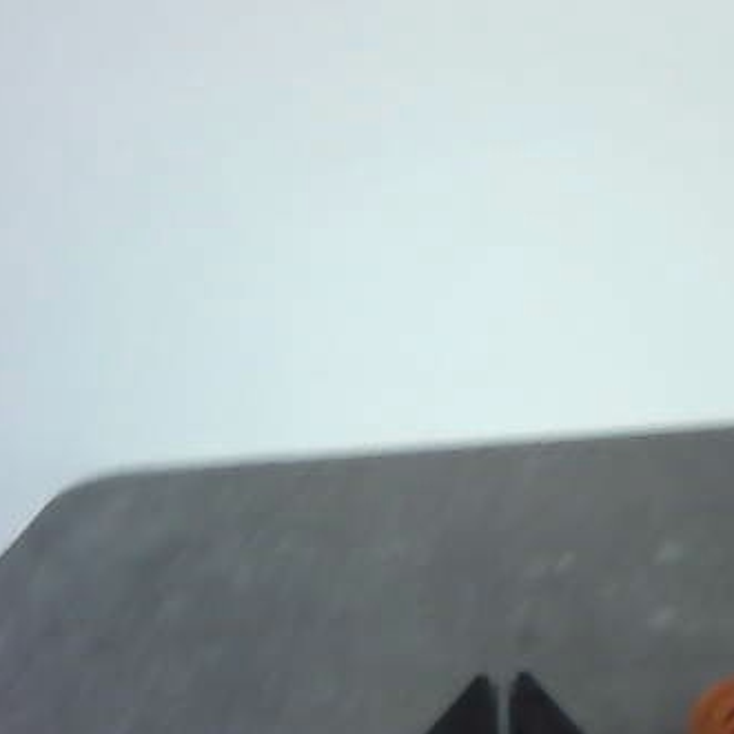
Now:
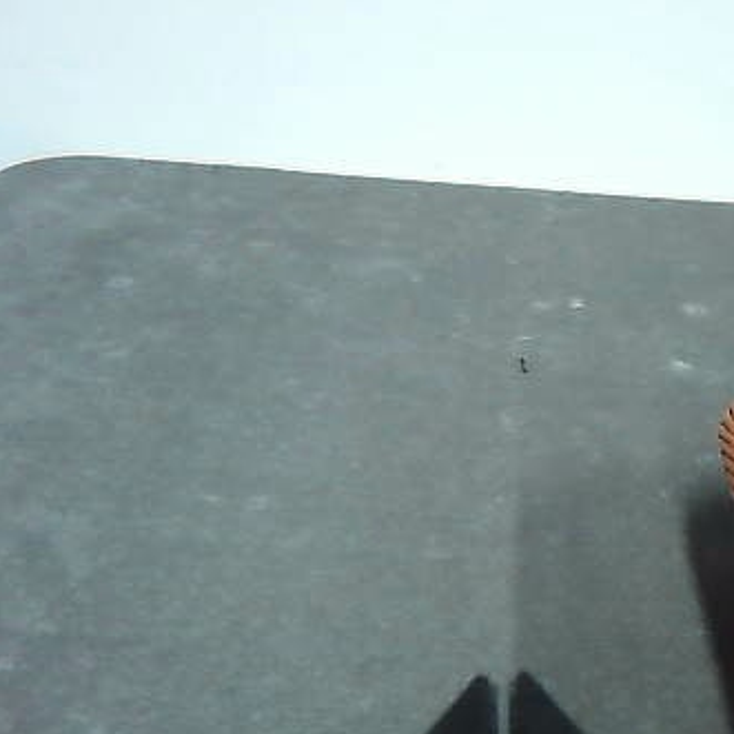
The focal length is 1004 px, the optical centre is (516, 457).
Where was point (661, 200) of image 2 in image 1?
[630, 434]
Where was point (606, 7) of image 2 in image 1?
[556, 290]
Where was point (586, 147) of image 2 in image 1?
[557, 401]
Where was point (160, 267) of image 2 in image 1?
[202, 583]
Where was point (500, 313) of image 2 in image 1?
[500, 586]
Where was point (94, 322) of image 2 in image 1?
[154, 654]
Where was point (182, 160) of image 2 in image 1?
[207, 462]
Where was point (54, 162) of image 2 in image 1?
[95, 480]
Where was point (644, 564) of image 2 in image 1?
out of view
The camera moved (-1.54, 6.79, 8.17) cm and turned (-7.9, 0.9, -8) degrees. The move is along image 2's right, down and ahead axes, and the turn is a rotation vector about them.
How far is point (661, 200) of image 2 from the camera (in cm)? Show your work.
Match in image 1: (630, 434)
Lens distortion: small
Without the rotation = (630, 434) rotated by (7.9, -0.9, 8) degrees = (627, 310)
Parallax in y = 310 - 200 = 110 px
Pixels from centre = 310 - 457 = -147 px
Depth = (focal length * move down - pixels from centre * move ahead) / parallax = (1004 * 6.79 - (-147) * 8.17) / 110 = (6817.16 - (-1200.99)) / 110 = 8018.15 / 110 = 72.9 cm
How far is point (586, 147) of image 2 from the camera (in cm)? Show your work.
Match in image 1: (557, 401)
Lens distortion: small
Without the rotation = (557, 401) rotated by (7.9, -0.9, 8) degrees = (559, 266)
Parallax in y = 266 - 147 = 119 px
Pixels from centre = 266 - 457 = -191 px
Depth = (focal length * move down - pixels from centre * move ahead) / parallax = (1004 * 6.79 - (-191) * 8.17) / 119 = (6817.16 - (-1560.47)) / 119 = 8377.63 / 119 = 70.4 cm
